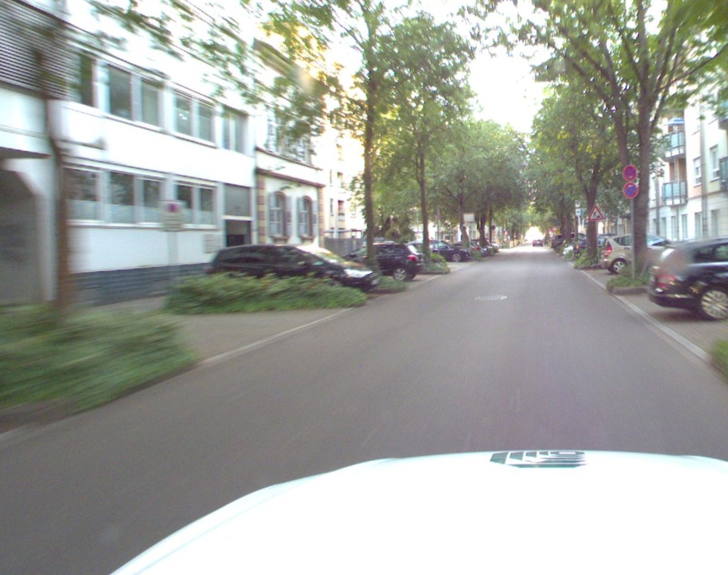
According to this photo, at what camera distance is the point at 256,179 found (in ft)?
82.1

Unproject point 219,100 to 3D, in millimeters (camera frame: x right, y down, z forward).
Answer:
(-2628, -3608, 12151)

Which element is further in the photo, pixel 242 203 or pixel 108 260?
pixel 242 203

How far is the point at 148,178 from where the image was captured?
20.0 m

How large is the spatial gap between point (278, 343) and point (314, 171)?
22309 millimetres

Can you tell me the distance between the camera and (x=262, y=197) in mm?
25313

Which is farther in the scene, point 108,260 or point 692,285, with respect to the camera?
point 108,260

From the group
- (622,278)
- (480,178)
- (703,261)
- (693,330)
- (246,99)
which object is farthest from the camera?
(480,178)

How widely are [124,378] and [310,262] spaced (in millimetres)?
9683

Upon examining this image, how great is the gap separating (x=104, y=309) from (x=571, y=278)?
49.5ft

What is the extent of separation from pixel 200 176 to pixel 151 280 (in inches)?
165

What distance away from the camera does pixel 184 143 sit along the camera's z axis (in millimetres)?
20587

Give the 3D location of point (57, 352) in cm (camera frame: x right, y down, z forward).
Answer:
(-298, 61, 719)

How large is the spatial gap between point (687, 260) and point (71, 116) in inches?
584

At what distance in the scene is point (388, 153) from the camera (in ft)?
89.7

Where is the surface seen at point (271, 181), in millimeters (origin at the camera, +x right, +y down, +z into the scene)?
(-3596, -4485, 26353)

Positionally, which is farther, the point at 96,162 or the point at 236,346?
the point at 96,162

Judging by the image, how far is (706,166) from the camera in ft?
82.5

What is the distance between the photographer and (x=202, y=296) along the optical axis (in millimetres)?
15135

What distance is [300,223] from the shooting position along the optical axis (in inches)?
1139

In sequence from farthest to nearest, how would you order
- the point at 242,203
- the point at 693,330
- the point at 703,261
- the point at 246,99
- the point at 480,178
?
the point at 480,178, the point at 242,203, the point at 246,99, the point at 703,261, the point at 693,330

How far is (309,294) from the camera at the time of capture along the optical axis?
50.0ft

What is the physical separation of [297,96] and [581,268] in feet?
51.7
